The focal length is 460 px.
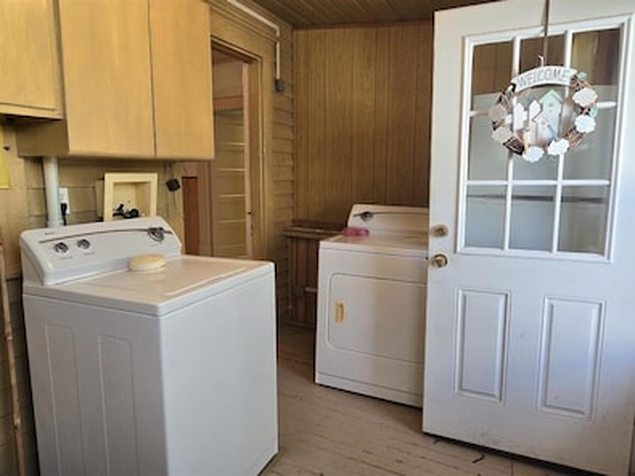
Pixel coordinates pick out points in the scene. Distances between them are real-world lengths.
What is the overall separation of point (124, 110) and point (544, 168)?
1.68m

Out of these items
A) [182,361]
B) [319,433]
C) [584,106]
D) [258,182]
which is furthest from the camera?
[258,182]

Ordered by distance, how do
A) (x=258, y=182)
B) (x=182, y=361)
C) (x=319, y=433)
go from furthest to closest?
(x=258, y=182) → (x=319, y=433) → (x=182, y=361)

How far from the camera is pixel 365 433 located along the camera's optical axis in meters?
2.26

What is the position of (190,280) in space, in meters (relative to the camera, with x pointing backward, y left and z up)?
(-1.58, 0.45, -0.15)

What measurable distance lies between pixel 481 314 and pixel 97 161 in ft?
5.99

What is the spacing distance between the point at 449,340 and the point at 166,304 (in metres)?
1.34

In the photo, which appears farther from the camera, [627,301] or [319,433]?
[319,433]

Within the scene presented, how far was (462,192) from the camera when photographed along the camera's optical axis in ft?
6.54

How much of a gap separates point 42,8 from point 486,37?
163cm

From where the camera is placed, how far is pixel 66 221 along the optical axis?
1877mm

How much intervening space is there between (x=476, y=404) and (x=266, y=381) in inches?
38.3

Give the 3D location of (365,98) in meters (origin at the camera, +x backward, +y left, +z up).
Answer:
(-3.33, -0.35, 1.01)

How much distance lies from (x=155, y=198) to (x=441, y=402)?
1701 mm

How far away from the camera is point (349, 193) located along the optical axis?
347 cm

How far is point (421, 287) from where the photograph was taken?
7.71 feet

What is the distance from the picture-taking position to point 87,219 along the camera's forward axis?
1.99 metres

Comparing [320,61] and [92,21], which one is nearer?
[92,21]

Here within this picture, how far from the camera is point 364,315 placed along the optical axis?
2.55m

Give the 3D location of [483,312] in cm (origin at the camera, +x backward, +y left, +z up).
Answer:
(-203, -72, -33)

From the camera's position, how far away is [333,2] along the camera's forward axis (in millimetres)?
2901

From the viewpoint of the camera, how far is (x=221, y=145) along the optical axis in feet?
13.7
